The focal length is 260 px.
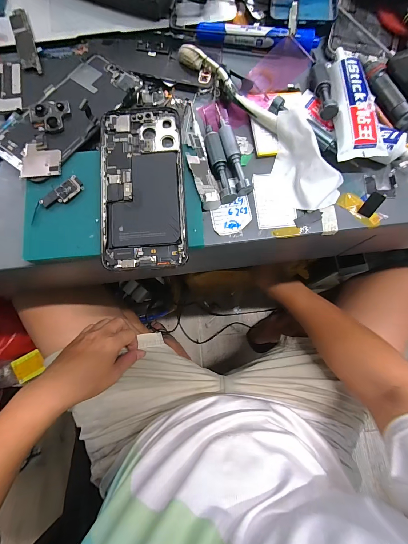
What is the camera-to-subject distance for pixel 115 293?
2.406ft

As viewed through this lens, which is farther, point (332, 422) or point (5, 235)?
point (332, 422)

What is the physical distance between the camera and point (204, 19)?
303 mm

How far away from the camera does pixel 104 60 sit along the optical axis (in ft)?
0.945

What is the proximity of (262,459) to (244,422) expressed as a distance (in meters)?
0.054

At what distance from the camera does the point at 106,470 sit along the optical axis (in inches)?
15.53

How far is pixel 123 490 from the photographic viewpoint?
28.4 centimetres

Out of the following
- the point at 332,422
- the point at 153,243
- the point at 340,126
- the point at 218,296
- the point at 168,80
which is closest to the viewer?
the point at 153,243

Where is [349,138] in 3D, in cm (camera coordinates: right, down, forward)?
(14.0, -12.8, 25.1)

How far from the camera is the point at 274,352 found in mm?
525

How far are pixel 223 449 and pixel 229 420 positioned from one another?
48mm

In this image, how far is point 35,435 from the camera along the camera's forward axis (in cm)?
29.8

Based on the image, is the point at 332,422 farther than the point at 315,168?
Yes

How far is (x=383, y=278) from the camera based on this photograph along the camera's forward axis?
1.698ft

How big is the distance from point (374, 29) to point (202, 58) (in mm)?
207

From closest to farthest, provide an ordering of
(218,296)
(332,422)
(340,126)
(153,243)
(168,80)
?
(153,243), (340,126), (168,80), (332,422), (218,296)

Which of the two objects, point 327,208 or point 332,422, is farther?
point 332,422

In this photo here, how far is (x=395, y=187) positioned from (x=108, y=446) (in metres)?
0.525

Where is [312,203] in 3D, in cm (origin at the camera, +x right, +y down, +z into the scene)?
(10.7, -6.8, 25.8)

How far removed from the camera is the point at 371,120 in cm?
24.9

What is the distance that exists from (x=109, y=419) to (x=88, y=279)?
8.90 inches

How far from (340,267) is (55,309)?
0.649 meters

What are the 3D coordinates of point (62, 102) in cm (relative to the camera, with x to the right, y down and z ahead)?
(-14.3, -17.2, 26.5)
